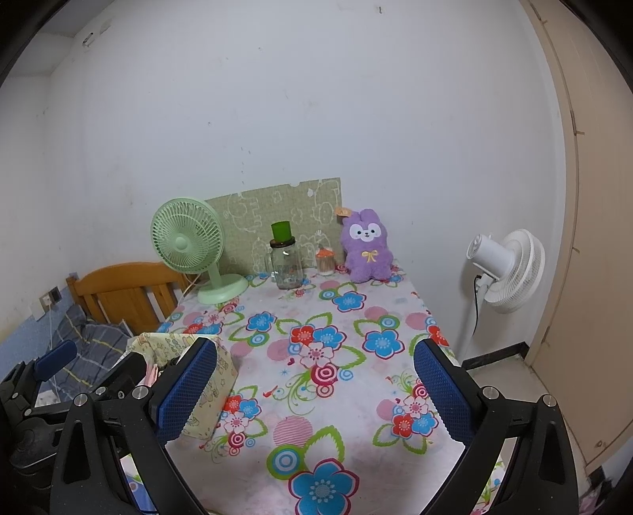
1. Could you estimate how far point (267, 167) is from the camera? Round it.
Roughly 0.70 metres
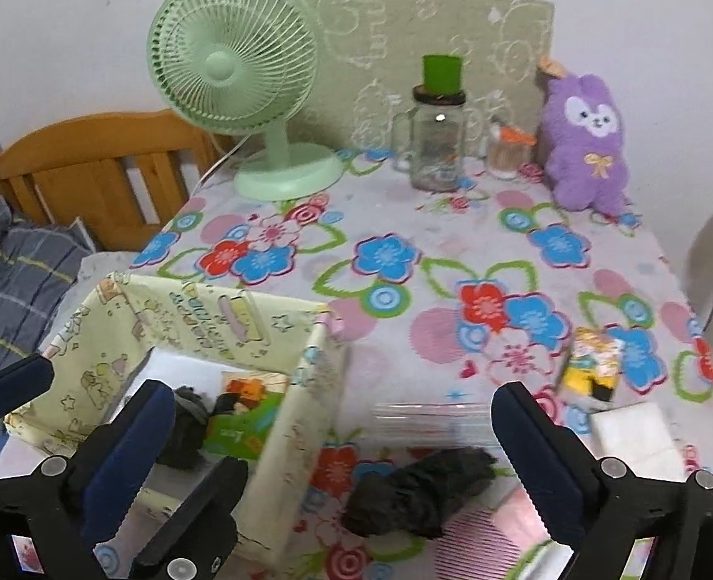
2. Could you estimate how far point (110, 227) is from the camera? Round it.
Roughly 0.84 metres
